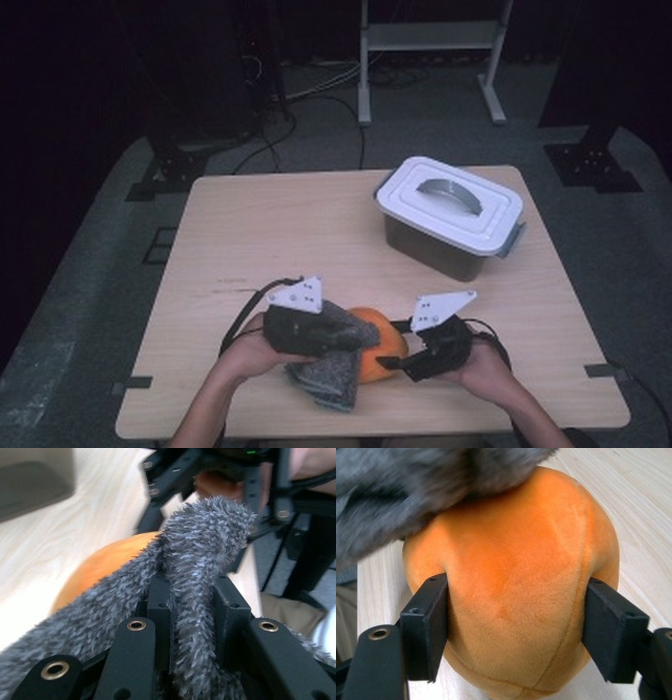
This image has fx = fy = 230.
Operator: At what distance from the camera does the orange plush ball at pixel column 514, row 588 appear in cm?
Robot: 8.2 centimetres
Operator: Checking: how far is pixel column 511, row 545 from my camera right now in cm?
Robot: 8.7 centimetres
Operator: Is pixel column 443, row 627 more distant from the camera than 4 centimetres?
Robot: Yes
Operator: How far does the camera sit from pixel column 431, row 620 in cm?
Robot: 6.8 centimetres
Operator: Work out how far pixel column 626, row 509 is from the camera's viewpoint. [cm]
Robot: 25.9 centimetres
